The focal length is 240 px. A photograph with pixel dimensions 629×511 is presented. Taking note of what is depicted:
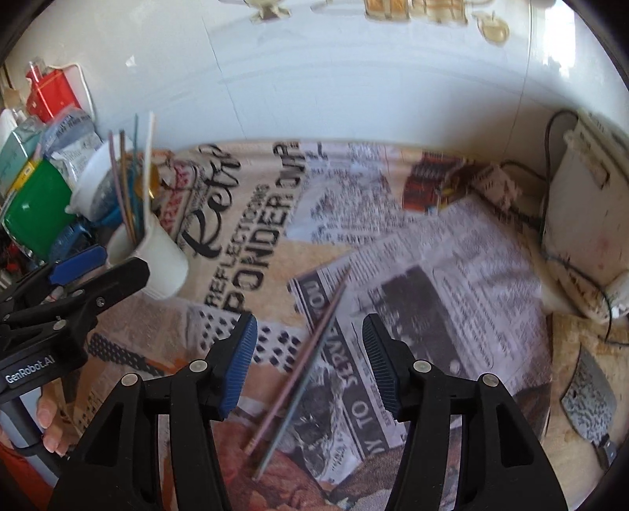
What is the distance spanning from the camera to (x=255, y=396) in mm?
216

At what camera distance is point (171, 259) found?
277mm

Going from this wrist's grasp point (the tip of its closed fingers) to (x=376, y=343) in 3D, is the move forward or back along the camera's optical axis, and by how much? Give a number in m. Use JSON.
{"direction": "back", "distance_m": 0.032}

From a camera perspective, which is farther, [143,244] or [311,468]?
[143,244]

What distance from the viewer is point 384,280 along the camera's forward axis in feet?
0.854

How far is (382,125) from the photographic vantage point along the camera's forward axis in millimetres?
306

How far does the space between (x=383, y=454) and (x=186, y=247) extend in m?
0.371

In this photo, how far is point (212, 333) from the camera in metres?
0.261

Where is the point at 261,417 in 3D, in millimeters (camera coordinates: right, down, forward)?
(-46, 158, 203)

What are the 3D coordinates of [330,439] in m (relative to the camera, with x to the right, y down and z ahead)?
(0.022, 0.170, 0.183)

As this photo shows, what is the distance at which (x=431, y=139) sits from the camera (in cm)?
29.8

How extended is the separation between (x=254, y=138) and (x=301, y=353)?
347mm

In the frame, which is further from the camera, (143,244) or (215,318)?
(215,318)

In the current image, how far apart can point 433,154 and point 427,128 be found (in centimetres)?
4.2

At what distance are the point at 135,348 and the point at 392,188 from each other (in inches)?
17.34

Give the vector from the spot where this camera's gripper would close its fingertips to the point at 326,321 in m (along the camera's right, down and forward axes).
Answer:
(0.019, 0.028, 0.119)

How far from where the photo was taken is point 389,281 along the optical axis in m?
0.258

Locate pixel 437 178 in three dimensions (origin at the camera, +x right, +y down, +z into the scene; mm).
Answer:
(208, -130, 333)

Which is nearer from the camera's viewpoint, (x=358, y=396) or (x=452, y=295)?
(x=358, y=396)

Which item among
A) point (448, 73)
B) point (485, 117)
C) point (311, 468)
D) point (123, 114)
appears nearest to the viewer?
point (311, 468)

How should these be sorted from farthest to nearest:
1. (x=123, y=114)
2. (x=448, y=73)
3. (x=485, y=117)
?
1. (x=123, y=114)
2. (x=485, y=117)
3. (x=448, y=73)

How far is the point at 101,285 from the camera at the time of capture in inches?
3.48

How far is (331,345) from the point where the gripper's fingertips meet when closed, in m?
0.119

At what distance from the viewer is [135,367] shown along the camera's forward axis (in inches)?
9.69

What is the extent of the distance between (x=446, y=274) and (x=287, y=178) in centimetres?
28.0

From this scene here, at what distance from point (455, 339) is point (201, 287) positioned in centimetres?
31.0

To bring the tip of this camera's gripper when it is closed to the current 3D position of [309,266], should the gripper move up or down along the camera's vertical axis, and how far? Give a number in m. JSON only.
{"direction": "up", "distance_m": 0.028}
